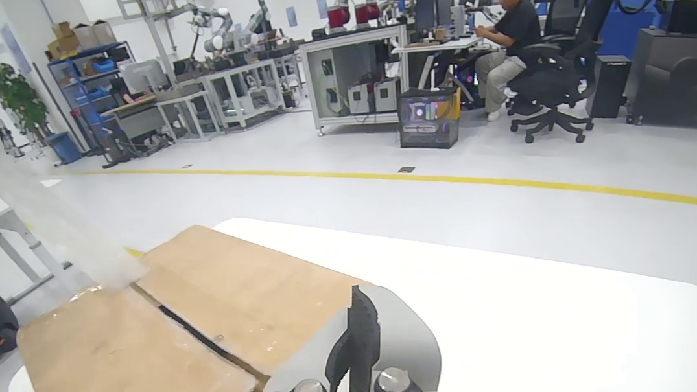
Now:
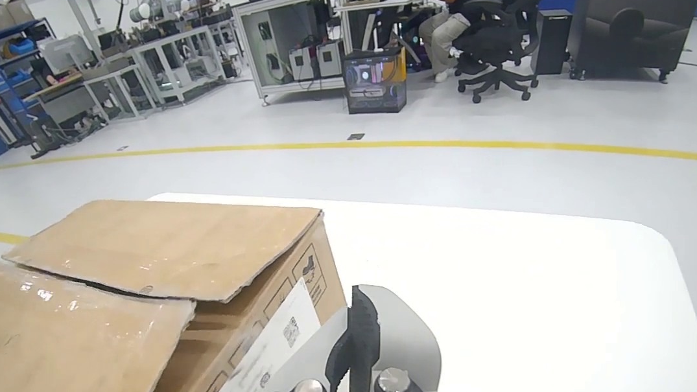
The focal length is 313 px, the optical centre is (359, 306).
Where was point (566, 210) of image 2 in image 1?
[620, 257]
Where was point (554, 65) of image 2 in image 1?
[611, 109]
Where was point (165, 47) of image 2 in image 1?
[233, 77]
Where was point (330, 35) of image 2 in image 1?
[388, 73]
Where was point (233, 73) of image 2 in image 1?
[292, 103]
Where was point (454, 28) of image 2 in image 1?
[509, 70]
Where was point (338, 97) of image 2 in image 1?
[391, 131]
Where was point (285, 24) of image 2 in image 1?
[346, 62]
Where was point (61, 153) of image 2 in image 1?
[130, 166]
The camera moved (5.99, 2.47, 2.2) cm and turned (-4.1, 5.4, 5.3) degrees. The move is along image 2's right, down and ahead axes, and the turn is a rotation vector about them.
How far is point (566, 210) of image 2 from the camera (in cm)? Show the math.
Same point in image 1: (620, 257)
Lens distortion: too large to triangulate
Depth by eye: about 141.7 cm
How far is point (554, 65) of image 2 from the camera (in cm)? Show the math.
Same point in image 1: (611, 109)
Lens distortion: too large to triangulate
Depth by eye: about 258.4 cm
